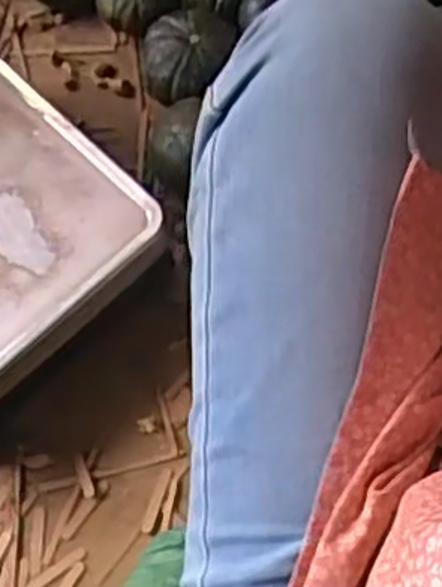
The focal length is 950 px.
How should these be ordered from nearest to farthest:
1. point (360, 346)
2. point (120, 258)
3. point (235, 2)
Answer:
point (360, 346) → point (120, 258) → point (235, 2)

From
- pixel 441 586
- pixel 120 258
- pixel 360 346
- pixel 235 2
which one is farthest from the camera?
pixel 235 2

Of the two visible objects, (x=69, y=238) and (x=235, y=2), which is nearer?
(x=69, y=238)

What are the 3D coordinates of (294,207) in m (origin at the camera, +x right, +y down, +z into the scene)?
(0.035, -0.039, 0.445)

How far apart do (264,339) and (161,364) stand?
413 mm

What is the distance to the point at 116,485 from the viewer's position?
82.1 centimetres

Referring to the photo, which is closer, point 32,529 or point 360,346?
point 360,346

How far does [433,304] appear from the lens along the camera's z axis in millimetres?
459

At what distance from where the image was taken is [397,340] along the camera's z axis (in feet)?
1.46

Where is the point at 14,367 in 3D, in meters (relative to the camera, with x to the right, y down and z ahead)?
(-0.166, 0.062, 0.795)

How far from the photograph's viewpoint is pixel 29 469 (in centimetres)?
84.6

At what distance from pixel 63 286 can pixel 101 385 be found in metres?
0.10

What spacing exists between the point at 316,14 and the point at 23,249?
1.407 ft

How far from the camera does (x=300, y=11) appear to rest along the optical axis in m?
0.47

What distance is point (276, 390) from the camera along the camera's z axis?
0.46m

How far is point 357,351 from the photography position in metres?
0.44

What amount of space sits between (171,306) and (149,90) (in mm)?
212

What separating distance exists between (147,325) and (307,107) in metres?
0.46

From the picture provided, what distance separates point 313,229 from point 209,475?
14.3 cm

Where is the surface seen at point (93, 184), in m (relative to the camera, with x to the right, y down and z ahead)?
(-0.106, -0.091, 0.841)

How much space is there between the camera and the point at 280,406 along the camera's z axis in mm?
460

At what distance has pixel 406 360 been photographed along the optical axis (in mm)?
450
